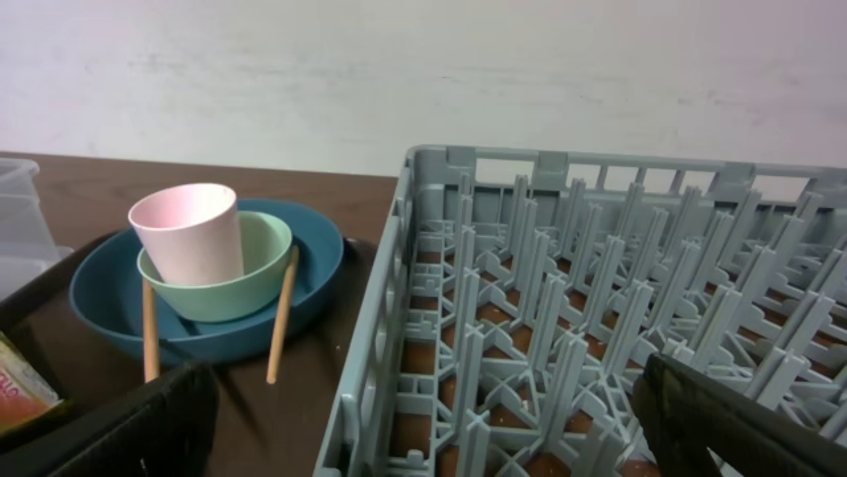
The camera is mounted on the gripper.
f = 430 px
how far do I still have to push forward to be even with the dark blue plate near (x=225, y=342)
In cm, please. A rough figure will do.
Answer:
15
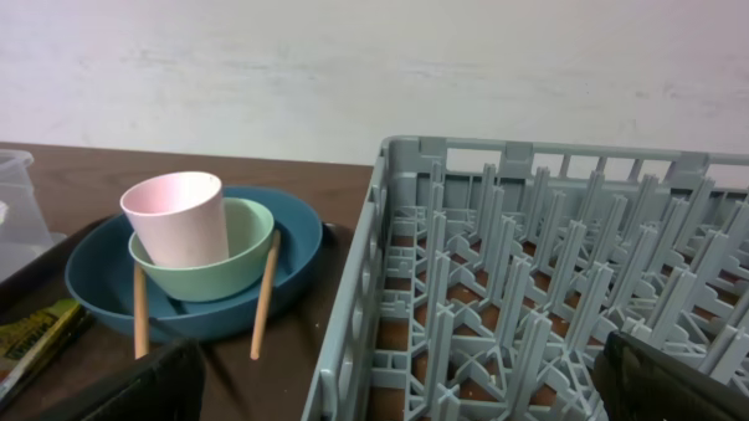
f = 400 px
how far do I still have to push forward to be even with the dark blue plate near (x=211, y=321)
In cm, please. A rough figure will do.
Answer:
15
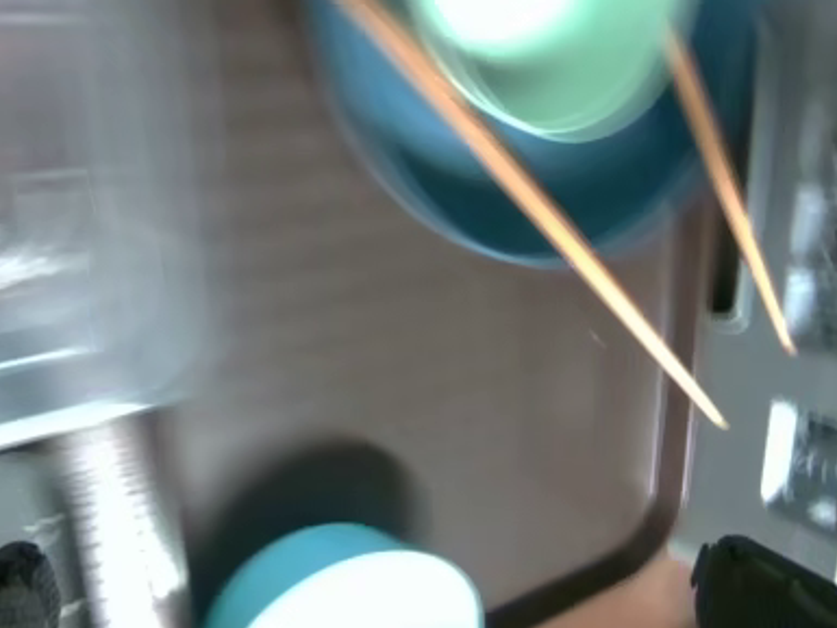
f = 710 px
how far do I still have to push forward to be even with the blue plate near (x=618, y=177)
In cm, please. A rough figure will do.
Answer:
22
